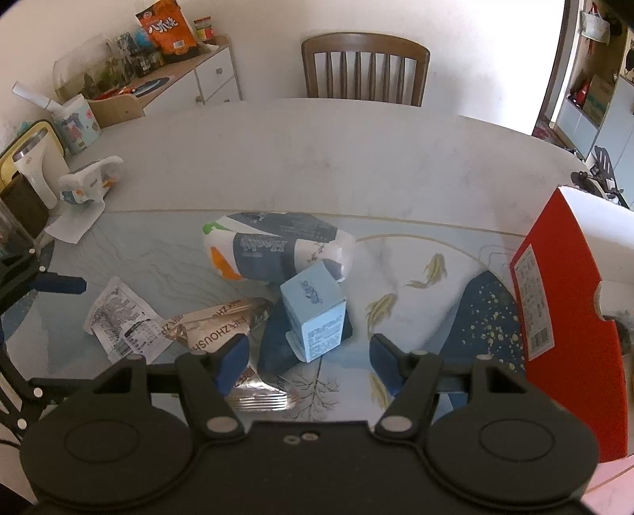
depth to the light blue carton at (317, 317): 16.5 cm
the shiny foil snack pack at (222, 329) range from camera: 19.5 cm
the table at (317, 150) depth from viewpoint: 37.7 cm
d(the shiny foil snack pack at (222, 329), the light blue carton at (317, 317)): 7.3 cm
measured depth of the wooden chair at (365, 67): 89.4 cm
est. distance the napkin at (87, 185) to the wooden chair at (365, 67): 100.6 cm
